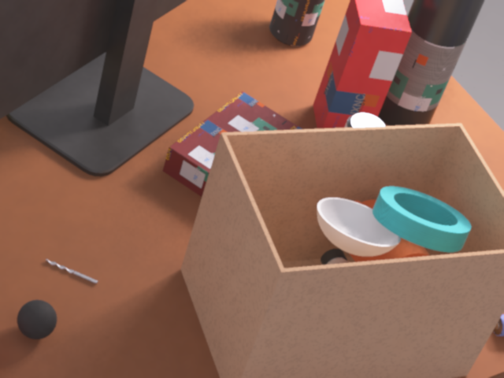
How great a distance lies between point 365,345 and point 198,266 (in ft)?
0.698

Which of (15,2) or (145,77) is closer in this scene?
(15,2)

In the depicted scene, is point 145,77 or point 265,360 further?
point 145,77

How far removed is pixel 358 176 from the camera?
144.8 cm

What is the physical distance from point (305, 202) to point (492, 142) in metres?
0.459

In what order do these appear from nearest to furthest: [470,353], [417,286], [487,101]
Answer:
[417,286]
[470,353]
[487,101]

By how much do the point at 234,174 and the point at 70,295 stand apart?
0.254 meters

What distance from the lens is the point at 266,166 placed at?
4.541 ft

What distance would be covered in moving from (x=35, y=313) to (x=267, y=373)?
0.836 feet

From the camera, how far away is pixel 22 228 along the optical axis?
1.461 metres

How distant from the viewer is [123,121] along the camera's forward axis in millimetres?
1625

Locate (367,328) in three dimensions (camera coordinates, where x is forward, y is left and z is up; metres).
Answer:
(1.321, -0.123, -0.149)

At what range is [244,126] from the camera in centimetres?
162.5

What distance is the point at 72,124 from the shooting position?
1.598 meters

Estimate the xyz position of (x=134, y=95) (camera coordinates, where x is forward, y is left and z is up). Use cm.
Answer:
(162.8, 15.4, 12.2)

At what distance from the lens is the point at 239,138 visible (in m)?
1.337

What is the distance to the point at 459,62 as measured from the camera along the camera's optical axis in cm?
304.2

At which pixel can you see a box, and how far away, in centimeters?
(362, 61), 162.4 centimeters
